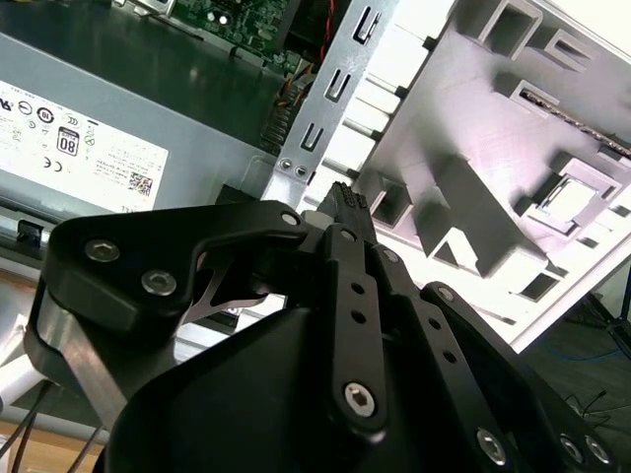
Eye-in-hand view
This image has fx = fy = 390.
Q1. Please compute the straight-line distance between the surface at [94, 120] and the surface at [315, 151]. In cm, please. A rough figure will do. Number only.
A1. 10

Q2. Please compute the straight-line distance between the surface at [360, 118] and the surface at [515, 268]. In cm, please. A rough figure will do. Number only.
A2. 17

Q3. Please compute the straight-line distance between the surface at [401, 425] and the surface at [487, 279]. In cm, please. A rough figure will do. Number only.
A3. 18

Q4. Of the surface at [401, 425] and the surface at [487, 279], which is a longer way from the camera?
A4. surface at [487, 279]

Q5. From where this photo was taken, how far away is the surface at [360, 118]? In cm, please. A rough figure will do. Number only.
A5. 32

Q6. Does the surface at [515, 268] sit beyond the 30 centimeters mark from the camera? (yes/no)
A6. No.

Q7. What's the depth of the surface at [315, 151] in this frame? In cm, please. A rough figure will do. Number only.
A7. 16

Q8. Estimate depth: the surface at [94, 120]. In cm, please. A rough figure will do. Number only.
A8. 17

